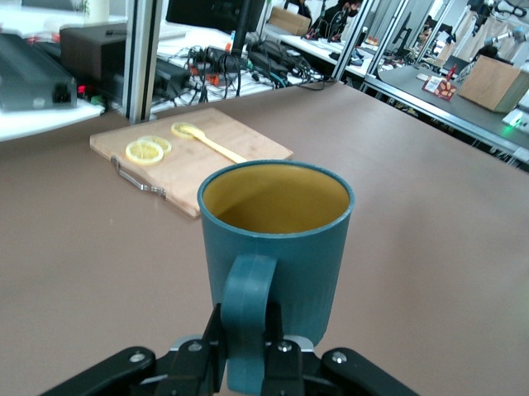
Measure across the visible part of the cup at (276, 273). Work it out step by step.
Physical size ≈ 6.7 cm
Edge pixels: (210, 283), (339, 265)
Size in the image = √((339 − 210)² + (283 − 265)²) = 130 px
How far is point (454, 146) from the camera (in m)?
1.273
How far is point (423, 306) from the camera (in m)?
0.475
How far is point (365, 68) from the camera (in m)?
2.067
